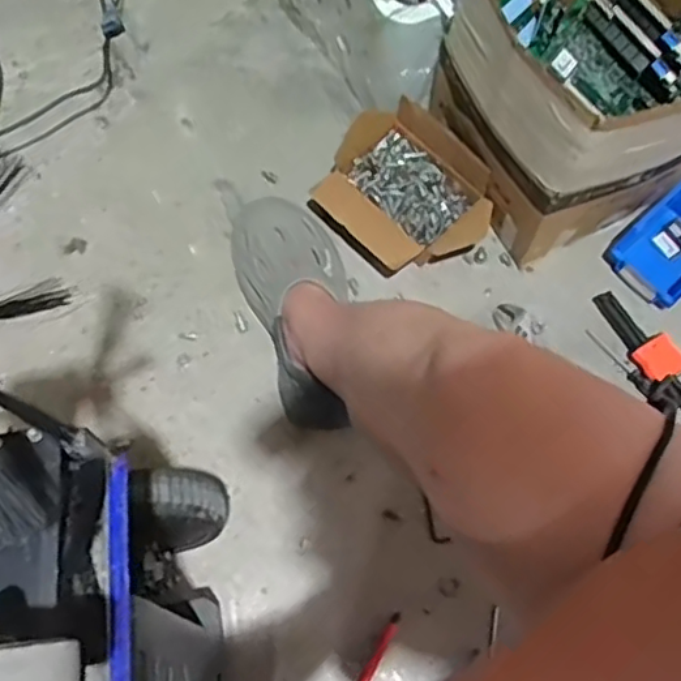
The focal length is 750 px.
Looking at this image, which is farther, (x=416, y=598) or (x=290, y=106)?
(x=290, y=106)

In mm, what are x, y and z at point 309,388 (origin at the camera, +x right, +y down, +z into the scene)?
(-34, 54, 837)

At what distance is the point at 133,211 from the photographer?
994mm

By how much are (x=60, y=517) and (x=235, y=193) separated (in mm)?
615

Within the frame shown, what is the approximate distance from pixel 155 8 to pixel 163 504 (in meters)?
0.736

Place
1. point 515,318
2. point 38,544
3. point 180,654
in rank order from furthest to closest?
point 515,318 > point 180,654 > point 38,544

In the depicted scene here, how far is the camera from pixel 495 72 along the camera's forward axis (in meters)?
0.784

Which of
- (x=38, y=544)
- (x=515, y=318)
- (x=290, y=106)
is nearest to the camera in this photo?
(x=38, y=544)

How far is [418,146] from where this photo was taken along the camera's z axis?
0.970m

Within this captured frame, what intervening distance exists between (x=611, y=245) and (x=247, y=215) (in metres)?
0.462

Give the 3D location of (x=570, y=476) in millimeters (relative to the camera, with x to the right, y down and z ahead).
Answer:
(126, 74, 400)

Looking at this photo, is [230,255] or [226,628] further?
[230,255]

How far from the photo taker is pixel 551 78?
0.746 meters

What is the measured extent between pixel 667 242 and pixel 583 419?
0.641 metres

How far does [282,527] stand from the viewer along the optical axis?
85.9 cm

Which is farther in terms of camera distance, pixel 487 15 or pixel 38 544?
pixel 487 15

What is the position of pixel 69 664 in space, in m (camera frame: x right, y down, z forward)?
(-0.130, 0.156, 0.357)

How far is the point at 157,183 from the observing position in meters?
1.005

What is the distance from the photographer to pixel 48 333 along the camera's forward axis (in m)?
0.932

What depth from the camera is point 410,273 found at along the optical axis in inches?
38.28

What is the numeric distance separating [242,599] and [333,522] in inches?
5.23

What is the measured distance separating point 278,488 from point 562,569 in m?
0.520

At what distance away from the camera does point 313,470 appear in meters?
0.884
